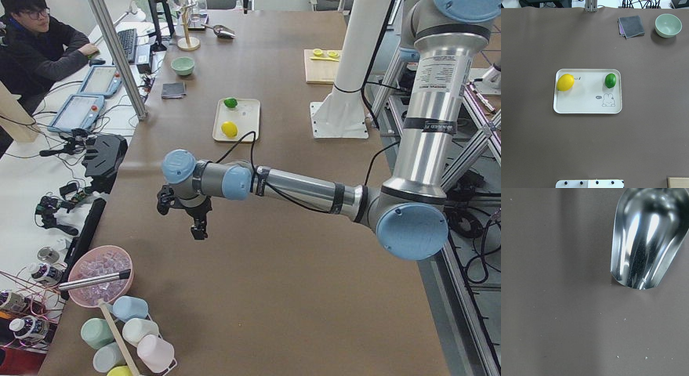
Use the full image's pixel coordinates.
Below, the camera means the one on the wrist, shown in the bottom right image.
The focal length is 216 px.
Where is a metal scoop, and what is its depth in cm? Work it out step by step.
Location: (652, 236)
Edge pixels: (614, 225), (683, 239)
Span in pixels = √((683 − 614)² + (239 − 225)²) = 70 px
Physical span ≈ 9.3 cm
Distance from the camera = focal length × physical span ÷ span in pixels = 216 × 9.3 ÷ 70 = 28.7 cm
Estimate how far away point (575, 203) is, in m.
0.32
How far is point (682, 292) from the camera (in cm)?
30.9
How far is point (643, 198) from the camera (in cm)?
28.6
